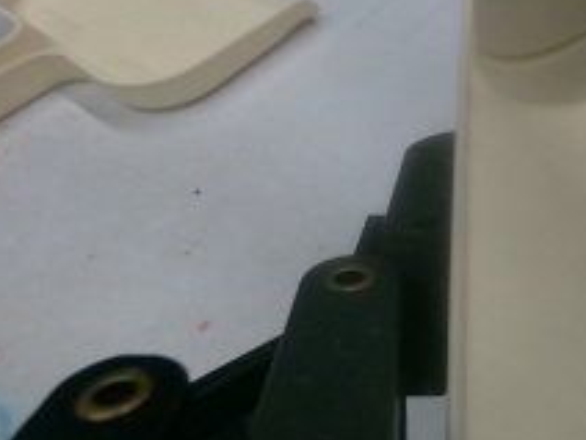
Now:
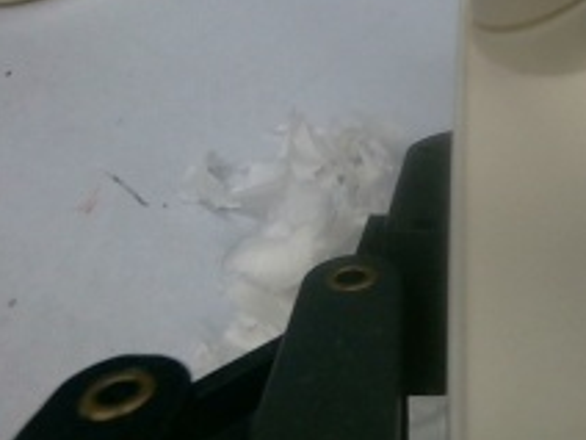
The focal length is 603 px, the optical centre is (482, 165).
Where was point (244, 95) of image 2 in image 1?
hidden
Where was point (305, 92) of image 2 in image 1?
hidden
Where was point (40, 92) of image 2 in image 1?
[235, 213]
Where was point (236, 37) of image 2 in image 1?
[412, 134]
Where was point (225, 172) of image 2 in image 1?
hidden
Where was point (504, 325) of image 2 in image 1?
moved
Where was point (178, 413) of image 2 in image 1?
on the gripper
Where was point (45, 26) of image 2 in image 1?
[218, 131]
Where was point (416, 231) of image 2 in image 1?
on the gripper
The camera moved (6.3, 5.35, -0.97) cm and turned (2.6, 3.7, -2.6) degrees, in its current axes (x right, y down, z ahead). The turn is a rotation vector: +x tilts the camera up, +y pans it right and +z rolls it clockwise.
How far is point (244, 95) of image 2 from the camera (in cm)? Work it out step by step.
In image 1: hidden, so can't triangulate
Depth ≈ 24.0 cm
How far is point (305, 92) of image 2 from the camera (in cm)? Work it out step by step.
In image 1: hidden, so can't triangulate
Depth ≈ 24.2 cm
